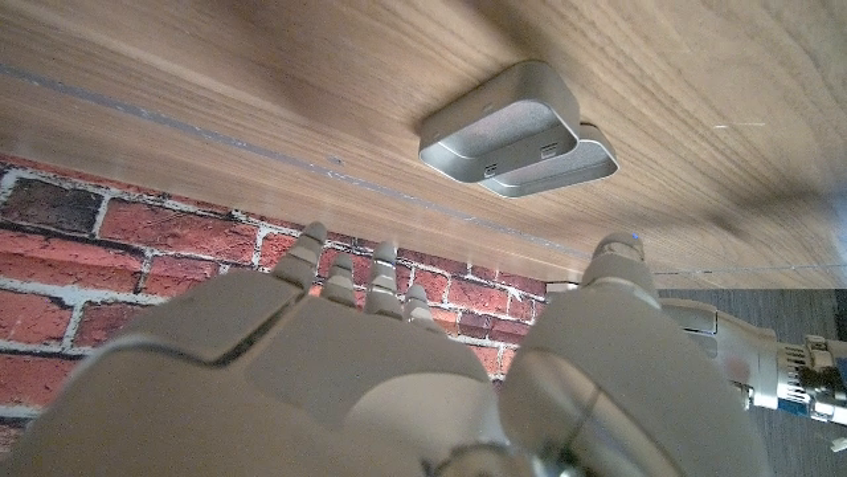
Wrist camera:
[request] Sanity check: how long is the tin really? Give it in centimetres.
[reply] Approx. 9.8 cm.
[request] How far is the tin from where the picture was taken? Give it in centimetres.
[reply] Approx. 20.1 cm.
